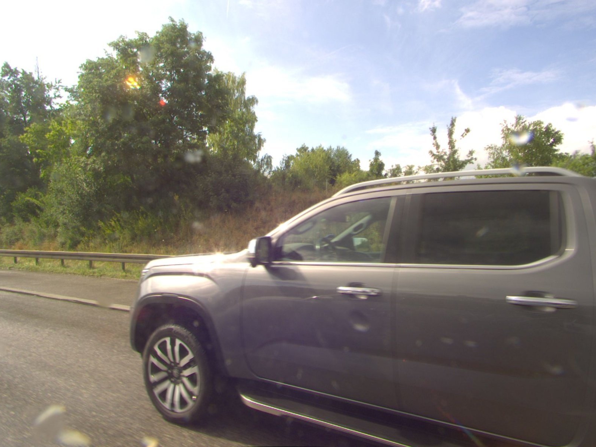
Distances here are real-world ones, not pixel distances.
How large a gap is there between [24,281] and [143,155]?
10622 millimetres

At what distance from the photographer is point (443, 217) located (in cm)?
217

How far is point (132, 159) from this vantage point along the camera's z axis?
19.1 meters

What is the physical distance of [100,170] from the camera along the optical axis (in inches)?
757

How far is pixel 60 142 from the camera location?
26.0m

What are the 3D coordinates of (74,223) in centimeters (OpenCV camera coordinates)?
(-1275, -1, 2035)

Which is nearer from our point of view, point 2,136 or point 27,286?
point 27,286

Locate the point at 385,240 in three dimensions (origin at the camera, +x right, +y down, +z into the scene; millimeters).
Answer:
(523, 96, 2221)

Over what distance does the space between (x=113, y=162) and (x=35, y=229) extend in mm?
9561

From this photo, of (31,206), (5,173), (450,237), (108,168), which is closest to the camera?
(450,237)

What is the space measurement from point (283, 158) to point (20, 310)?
1548cm

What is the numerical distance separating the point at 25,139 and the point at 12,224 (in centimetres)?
619

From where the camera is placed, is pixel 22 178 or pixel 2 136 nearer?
pixel 22 178

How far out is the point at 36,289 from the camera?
9457 mm

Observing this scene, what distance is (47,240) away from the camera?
855 inches

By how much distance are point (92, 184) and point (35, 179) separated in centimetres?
1196

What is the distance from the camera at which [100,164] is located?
19.5 metres

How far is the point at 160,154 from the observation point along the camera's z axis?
19212 millimetres

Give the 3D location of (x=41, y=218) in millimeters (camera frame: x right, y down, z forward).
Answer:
(-17604, -340, 24391)

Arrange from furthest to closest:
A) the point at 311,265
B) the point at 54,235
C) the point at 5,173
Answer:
the point at 5,173, the point at 54,235, the point at 311,265

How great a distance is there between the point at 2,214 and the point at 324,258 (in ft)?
117

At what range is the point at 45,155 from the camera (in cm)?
2623

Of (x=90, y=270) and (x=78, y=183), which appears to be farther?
(x=78, y=183)
